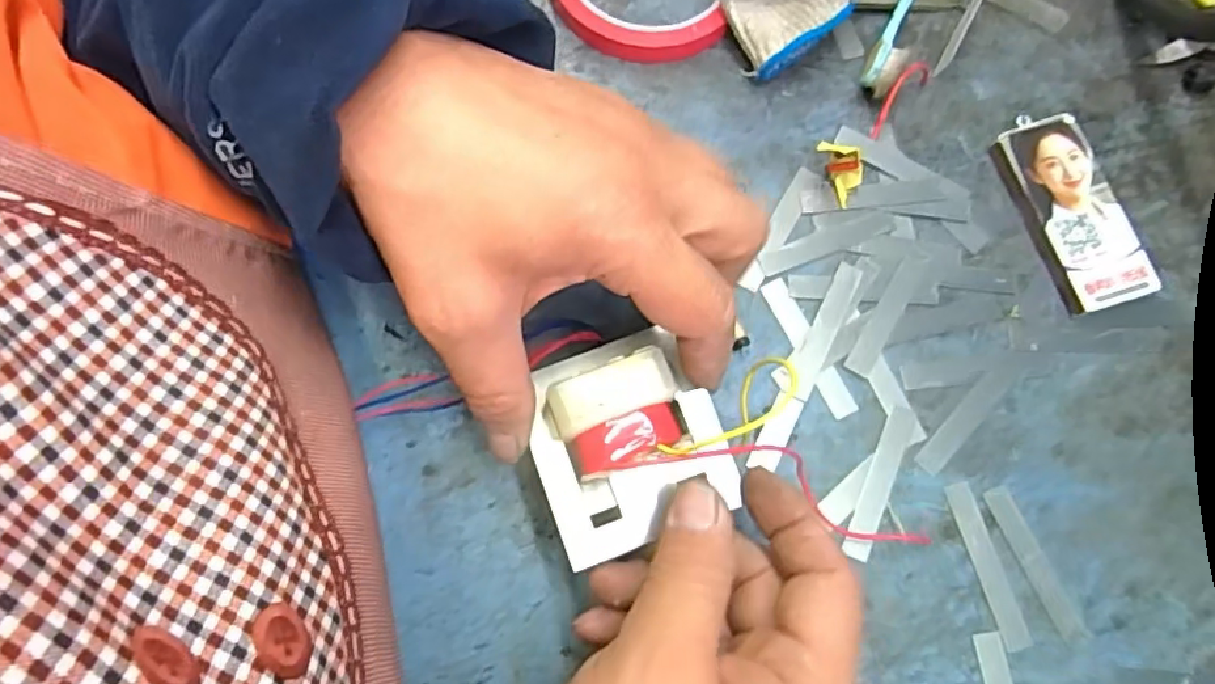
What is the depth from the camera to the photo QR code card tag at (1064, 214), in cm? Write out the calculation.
Edge pixels: (1021, 115), (1119, 305)
True size across the line of sight ~ 9.6 cm
Apparent size = sqrt((1119 - 1021)**2 + (305 - 115)**2) = 214 px
Focal length ~ 740 px
Distance = focal length * true size / apparent size = 740 * 9.6 / 214 = 33.2 cm
